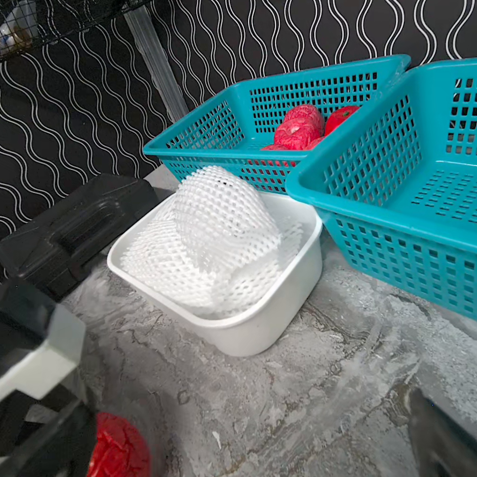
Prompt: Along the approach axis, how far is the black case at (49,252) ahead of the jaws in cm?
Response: Looks like 32.1 cm.

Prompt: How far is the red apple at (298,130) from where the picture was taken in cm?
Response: It's roughly 45.9 cm from the lens.

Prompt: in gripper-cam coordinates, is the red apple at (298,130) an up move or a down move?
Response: Go up.

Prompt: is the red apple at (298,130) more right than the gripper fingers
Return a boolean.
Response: true

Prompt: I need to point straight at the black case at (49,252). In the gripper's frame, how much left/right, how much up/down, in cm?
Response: You'd move 28.8 cm left and 12.6 cm down.

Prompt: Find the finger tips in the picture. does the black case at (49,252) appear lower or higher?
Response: In the picture, the black case at (49,252) appears higher than the finger tips.

